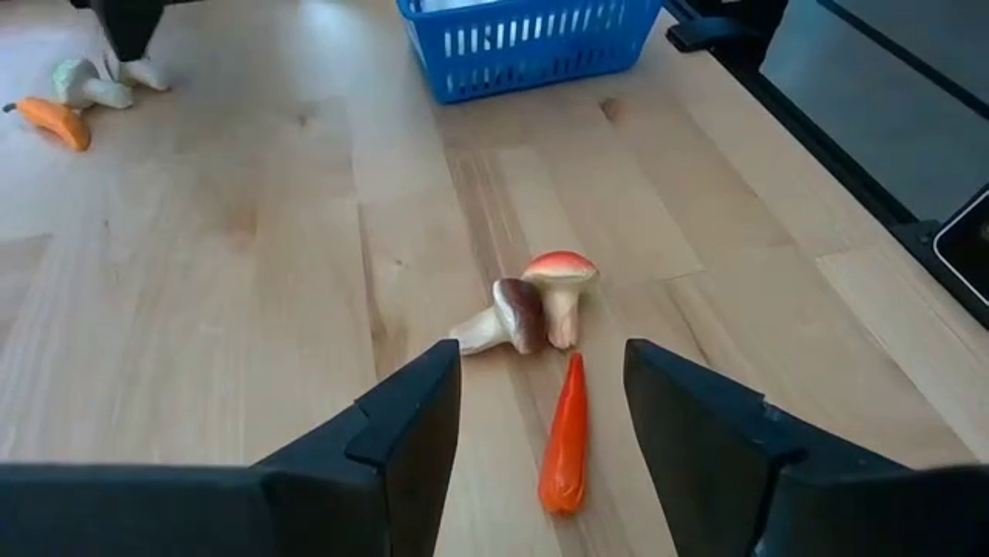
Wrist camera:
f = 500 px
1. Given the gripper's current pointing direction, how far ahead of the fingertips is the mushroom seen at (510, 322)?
0.061 m
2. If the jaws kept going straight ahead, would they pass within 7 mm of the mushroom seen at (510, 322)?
Nope
